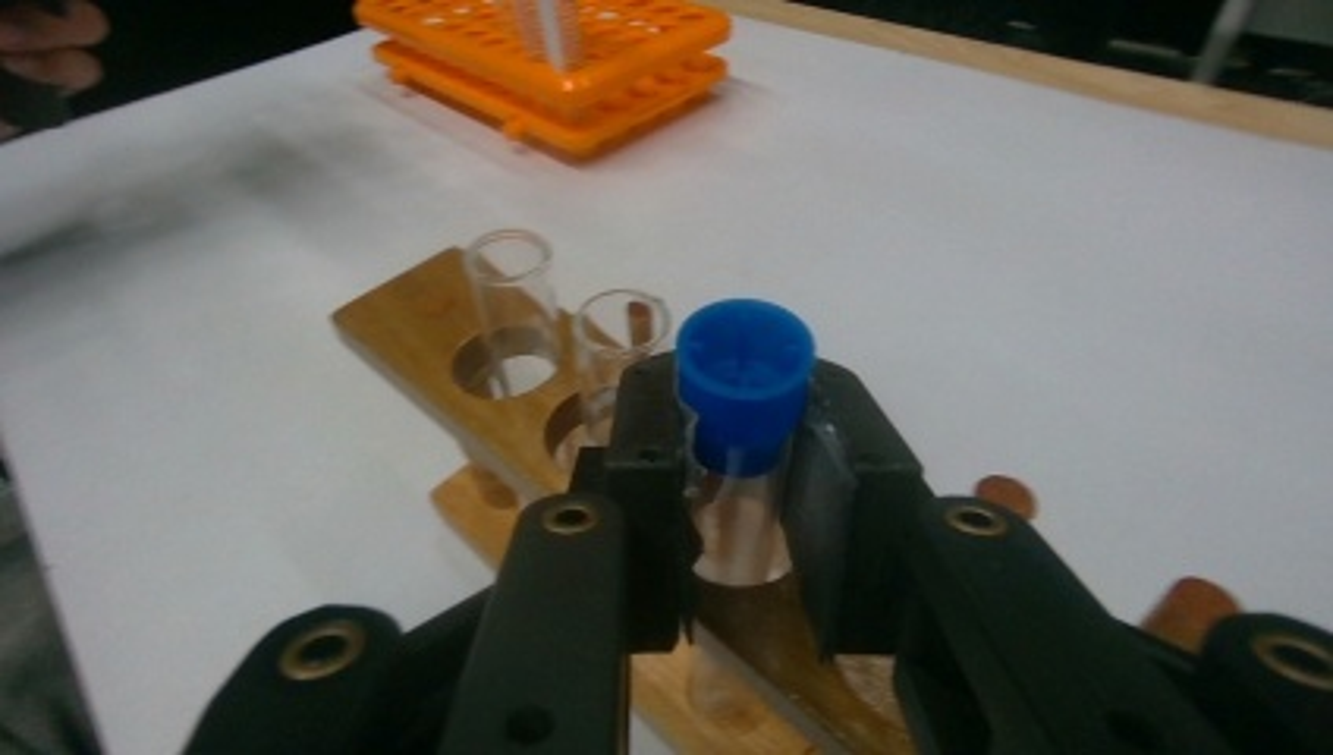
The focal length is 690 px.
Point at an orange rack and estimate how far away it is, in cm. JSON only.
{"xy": [451, 55], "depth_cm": 39.4}
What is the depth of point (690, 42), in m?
0.368
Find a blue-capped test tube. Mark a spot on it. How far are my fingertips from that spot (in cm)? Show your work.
Where the fingertips would meet: pixel (719, 416), depth ~ 11.2 cm
Blue-capped test tube: pixel (743, 341), depth ~ 8.6 cm
Forward = object depth - fingertip depth = 8.6 - 11.2 = -2.6 cm
Right of the fingertips ~ 0.1 cm
Down from the fingertips ~ -1.1 cm
Distance = sqrt(forward**2 + right**2 + down**2) = sqrt((-2.6)**2 + 0.1**2 + (-1.1)**2) = 2.8 cm
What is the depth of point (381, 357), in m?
0.142
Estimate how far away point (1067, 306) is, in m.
0.261
